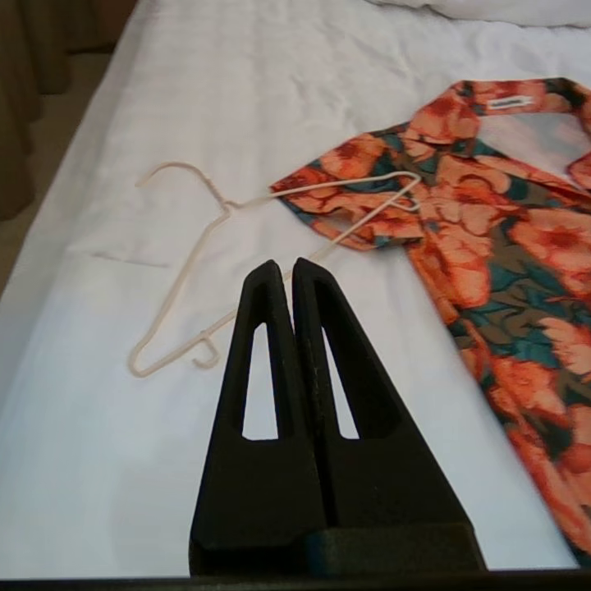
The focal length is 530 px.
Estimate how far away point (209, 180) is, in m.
0.576
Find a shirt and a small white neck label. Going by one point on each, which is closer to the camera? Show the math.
Shirt: at (588, 261), depth ≈ 53.0 cm
Small white neck label: at (515, 101), depth ≈ 71.8 cm
Compare the depths: 53.0 < 71.8
Answer: shirt
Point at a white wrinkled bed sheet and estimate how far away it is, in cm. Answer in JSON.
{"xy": [249, 80], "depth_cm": 76.1}
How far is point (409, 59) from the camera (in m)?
0.870
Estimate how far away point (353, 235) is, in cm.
53.5
